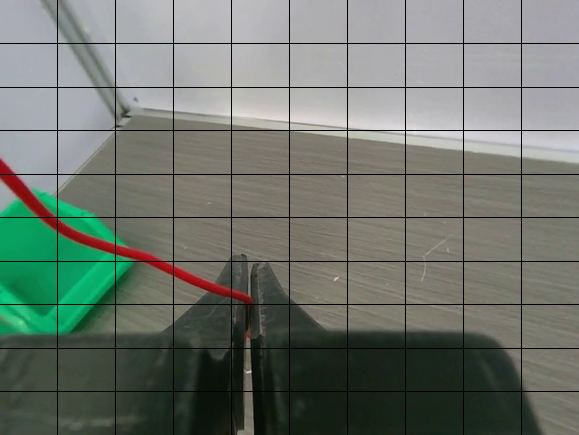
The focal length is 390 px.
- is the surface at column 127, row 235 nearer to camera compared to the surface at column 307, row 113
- yes
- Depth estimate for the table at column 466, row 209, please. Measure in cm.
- 42.3cm
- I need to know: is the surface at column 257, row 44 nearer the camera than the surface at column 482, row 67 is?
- no
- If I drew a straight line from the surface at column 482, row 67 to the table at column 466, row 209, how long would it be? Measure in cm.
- 15.4cm
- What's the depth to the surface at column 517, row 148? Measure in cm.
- 46.5cm
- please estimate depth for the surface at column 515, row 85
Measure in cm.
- 43.8cm
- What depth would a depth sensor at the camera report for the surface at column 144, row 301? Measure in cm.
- 42.4cm
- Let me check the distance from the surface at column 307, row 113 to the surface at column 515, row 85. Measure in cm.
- 26.1cm
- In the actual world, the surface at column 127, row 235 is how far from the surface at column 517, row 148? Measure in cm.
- 48.5cm
